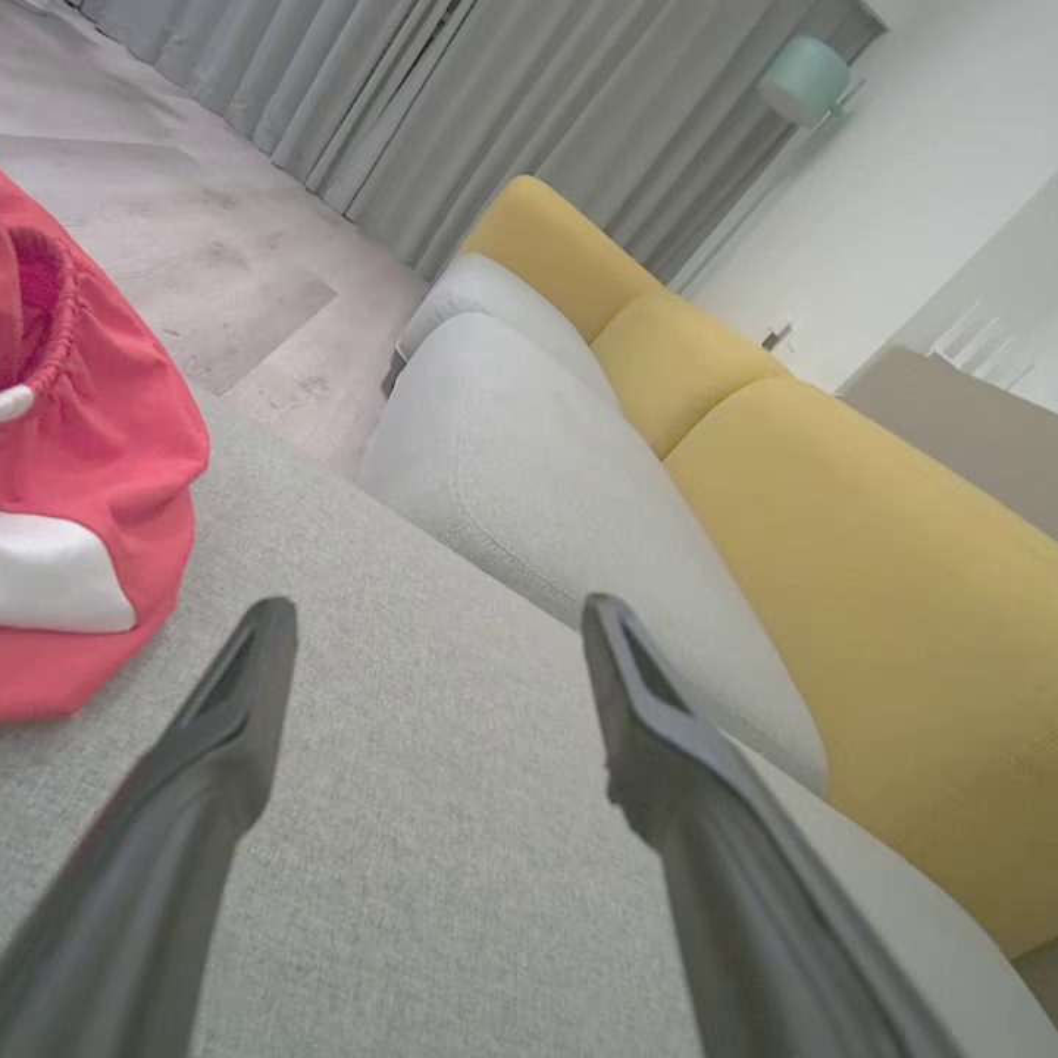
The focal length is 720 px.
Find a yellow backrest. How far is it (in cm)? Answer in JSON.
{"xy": [1039, 732], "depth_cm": 69.9}
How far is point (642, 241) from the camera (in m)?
3.445
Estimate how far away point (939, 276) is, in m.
1.734
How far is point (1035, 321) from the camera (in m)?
1.714
